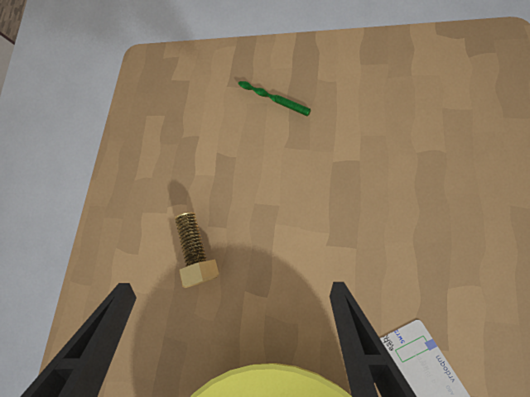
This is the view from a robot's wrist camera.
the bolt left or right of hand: left
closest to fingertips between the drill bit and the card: the card
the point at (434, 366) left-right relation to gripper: right
